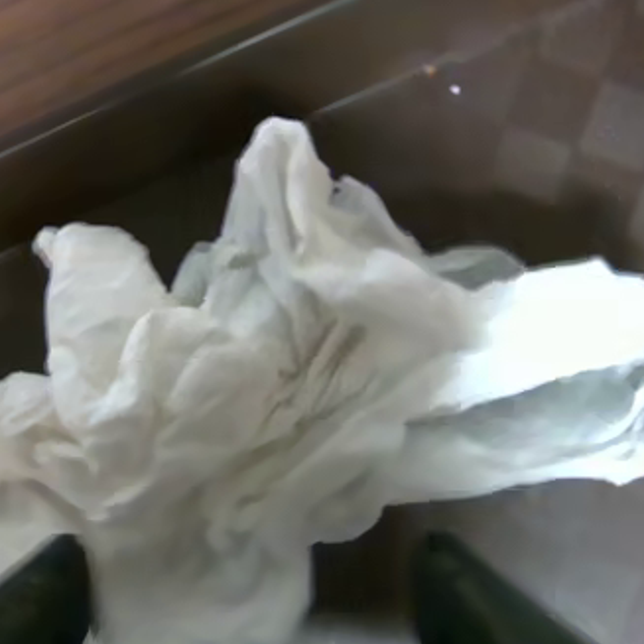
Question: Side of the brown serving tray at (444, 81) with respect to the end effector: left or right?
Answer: Right.

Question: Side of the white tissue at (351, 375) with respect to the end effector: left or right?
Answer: Right.

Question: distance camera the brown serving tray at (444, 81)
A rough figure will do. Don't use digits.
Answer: Eleven centimetres.

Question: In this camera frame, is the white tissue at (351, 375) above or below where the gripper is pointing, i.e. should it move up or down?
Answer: Up.

